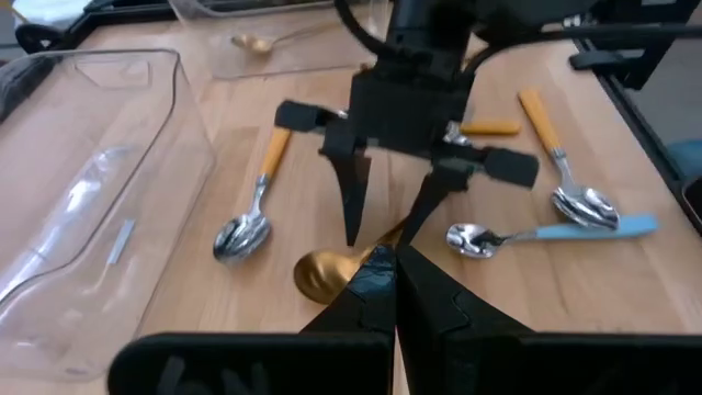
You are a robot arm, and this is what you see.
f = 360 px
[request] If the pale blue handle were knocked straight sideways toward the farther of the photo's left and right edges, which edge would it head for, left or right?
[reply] left
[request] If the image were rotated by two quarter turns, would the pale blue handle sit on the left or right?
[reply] left
